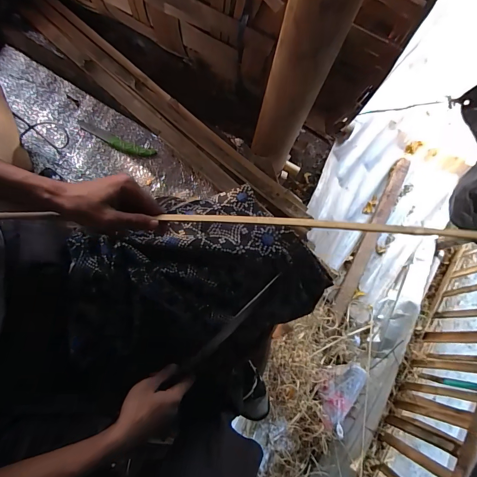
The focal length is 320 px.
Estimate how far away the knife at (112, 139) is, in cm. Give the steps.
Edge pixels: (77, 123), (156, 155)
Physical size parallel to the image plane ≈ 18.3 cm
Size in pixels = √((156 − 77)² + (155 − 123)²) = 85 px
Depth = focal length × physical size / size in pixels = 320 × 18.3 / 85 = 68.9 cm
